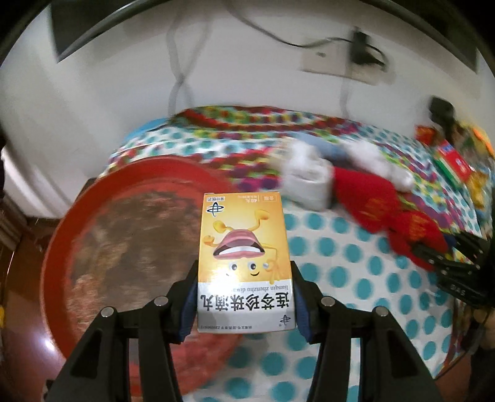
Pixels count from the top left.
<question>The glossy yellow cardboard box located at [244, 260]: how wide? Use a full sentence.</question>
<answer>The glossy yellow cardboard box located at [244, 260] has a width of 5.0 centimetres.</answer>
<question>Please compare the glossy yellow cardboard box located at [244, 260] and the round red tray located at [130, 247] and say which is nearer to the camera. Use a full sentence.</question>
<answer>Of the glossy yellow cardboard box located at [244, 260] and the round red tray located at [130, 247], nearest the camera position is the glossy yellow cardboard box.</answer>
